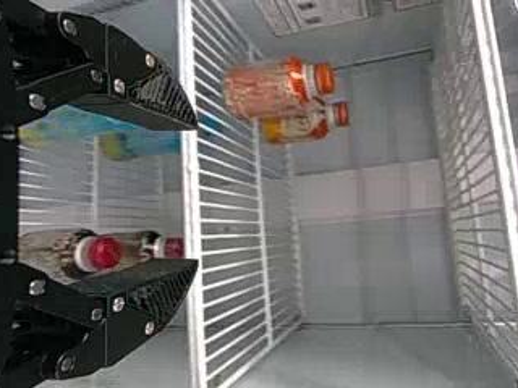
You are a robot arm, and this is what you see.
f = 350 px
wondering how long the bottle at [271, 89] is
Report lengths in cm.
13.0 cm
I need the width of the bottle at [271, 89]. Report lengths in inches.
2.5 in
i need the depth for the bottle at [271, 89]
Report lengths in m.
0.408 m
